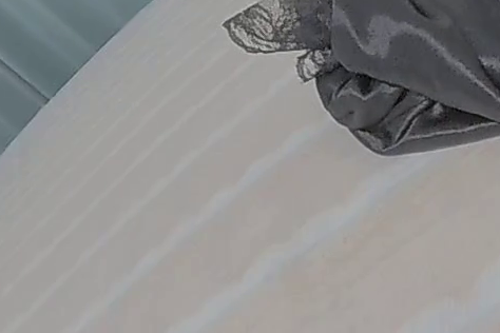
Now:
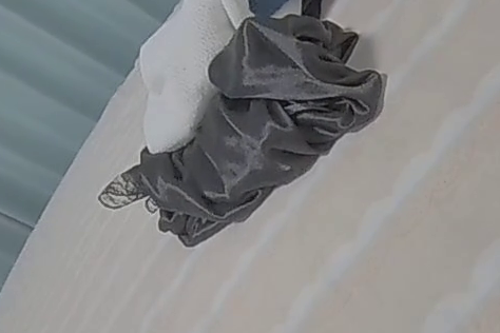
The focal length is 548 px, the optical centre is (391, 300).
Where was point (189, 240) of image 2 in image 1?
[385, 142]
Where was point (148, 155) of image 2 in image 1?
out of view
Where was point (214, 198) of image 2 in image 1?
out of view
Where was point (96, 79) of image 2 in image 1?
out of view
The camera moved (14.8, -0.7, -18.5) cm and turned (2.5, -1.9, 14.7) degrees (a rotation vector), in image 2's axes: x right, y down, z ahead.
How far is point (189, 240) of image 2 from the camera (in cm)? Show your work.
In image 1: (385, 142)
Lens distortion: too large to triangulate
Estimated depth ≈ 41.6 cm
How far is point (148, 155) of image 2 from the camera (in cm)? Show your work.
In image 1: out of view, so can't triangulate
Estimated depth ≈ 40.8 cm
